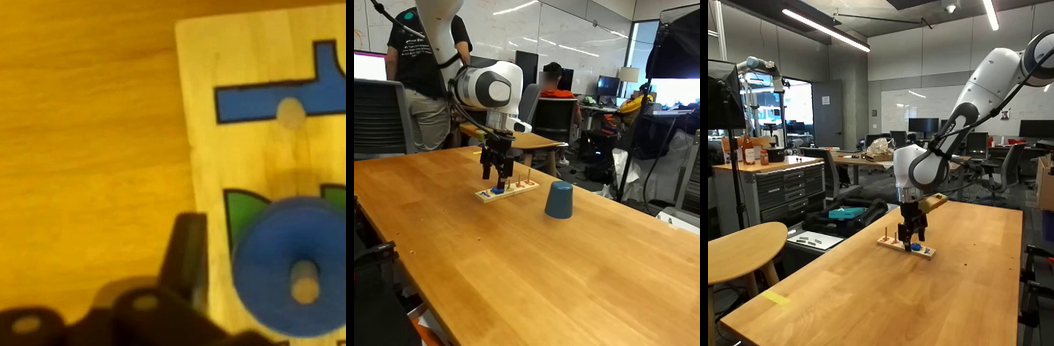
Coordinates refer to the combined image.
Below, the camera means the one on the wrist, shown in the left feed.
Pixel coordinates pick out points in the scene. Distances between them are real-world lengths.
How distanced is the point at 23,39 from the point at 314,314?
108 mm

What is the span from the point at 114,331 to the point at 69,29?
0.321 feet

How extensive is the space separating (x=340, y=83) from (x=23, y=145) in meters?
0.090

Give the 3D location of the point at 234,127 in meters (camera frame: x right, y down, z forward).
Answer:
(0.017, -0.012, 0.176)

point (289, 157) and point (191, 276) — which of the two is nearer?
point (191, 276)

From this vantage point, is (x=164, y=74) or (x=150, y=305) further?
(x=164, y=74)

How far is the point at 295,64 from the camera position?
17.0cm

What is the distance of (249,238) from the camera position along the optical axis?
16.9 cm

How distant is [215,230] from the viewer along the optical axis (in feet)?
0.603

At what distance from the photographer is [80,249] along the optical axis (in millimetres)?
199

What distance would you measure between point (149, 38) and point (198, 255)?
71 millimetres

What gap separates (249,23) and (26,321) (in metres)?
0.097

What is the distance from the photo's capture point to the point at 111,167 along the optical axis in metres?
0.191

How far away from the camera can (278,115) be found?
0.173 meters

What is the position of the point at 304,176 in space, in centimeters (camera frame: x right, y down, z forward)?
(3.6, 0.1, 17.6)

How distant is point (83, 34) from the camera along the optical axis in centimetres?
18.3

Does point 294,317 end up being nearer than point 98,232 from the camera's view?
Yes

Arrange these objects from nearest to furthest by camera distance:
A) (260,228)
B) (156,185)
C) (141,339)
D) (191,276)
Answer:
(141,339) → (191,276) → (260,228) → (156,185)

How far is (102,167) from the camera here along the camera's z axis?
0.191m

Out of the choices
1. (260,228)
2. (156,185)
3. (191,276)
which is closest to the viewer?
(191,276)

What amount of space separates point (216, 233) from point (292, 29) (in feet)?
0.196

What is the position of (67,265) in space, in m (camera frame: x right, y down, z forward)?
(-0.030, 0.027, 0.200)

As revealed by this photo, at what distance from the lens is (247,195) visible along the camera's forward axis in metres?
0.180
